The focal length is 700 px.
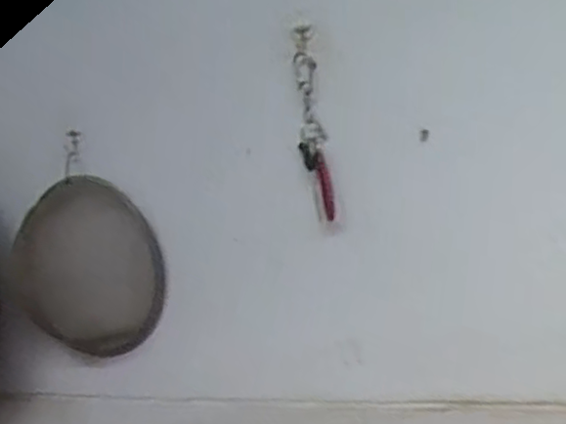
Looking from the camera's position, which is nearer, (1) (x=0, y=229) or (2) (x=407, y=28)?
(2) (x=407, y=28)

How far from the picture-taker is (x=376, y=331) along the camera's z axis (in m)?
0.683

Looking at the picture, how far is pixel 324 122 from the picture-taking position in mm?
675

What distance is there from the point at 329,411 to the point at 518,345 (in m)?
0.194

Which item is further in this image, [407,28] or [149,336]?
[149,336]

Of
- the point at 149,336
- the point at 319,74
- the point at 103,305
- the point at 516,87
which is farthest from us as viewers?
the point at 103,305

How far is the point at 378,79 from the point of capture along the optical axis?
65.2 centimetres

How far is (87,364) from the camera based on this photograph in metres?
0.950

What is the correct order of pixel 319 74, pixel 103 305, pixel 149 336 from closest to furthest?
1. pixel 319 74
2. pixel 149 336
3. pixel 103 305

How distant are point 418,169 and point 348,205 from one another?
0.074 meters

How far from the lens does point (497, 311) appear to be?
25.51 inches

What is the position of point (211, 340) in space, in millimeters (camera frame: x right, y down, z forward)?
(-91, 164, 887)

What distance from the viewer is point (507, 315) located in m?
0.645

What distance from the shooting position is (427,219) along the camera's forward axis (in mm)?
652

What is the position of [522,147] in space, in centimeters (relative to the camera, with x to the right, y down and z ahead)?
(21.0, -5.7, 61.4)

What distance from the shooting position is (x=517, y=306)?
642mm

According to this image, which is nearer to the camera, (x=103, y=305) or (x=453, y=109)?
(x=453, y=109)

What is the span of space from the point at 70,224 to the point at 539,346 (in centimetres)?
53.6

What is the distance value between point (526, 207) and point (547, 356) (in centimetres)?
13.6

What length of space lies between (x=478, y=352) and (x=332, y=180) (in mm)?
212

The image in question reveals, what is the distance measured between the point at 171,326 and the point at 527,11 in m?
0.517

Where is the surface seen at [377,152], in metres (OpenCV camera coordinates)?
(0.089, -0.055, 0.655)

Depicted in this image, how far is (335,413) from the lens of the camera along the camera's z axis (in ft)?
2.277
